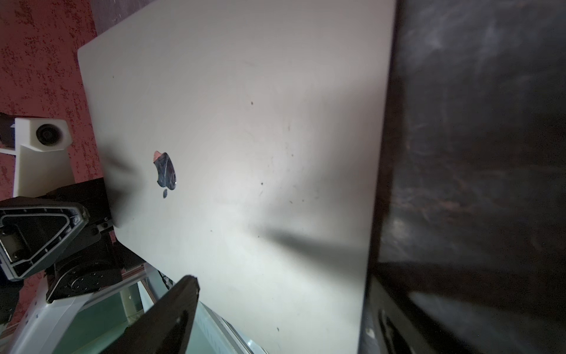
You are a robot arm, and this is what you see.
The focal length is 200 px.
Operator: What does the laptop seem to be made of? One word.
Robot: metal
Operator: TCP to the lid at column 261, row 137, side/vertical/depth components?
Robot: 0.4 inches left; 2.3 inches up; 1.3 inches forward
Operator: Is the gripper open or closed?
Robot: it looks open
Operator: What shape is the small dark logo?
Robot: an apple with a bite
